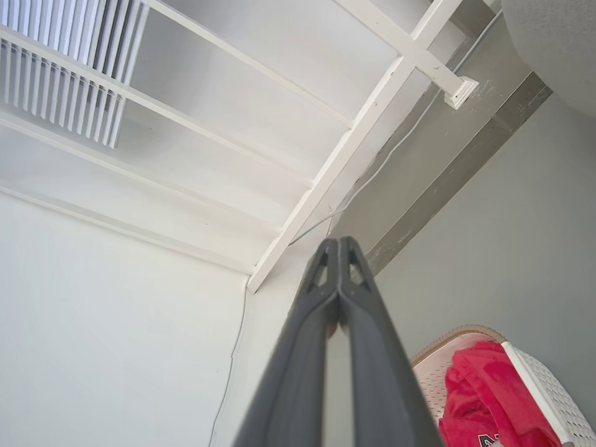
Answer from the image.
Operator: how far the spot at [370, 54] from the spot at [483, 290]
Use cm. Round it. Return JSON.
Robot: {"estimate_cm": 71}
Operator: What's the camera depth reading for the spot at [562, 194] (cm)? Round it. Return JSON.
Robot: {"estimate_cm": 46}
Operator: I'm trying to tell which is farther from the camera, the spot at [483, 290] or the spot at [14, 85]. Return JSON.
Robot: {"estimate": "spot at [14, 85]"}
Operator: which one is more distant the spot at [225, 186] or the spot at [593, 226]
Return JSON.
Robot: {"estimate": "spot at [225, 186]"}
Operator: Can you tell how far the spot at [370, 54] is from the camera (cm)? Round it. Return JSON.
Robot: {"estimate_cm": 86}
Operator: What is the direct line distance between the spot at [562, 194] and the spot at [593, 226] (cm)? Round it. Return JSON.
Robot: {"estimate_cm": 8}
